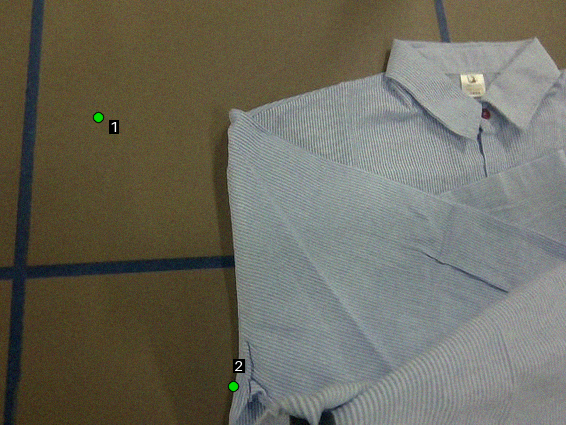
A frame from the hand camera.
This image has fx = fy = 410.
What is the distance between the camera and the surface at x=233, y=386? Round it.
0.32 m.
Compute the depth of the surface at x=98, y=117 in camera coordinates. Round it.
0.35 m.
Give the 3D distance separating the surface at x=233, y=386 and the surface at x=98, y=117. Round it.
0.25 m.
